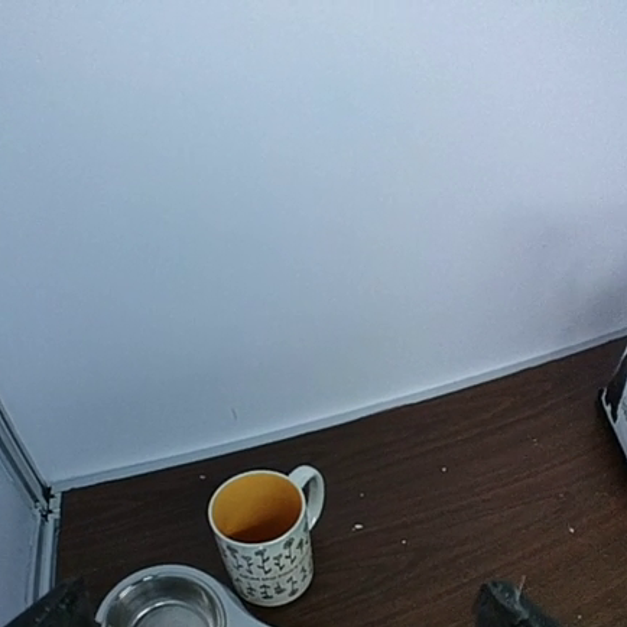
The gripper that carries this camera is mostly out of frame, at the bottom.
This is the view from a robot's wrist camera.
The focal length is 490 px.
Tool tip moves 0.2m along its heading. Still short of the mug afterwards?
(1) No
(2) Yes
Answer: (2) Yes
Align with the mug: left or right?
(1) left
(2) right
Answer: (1) left
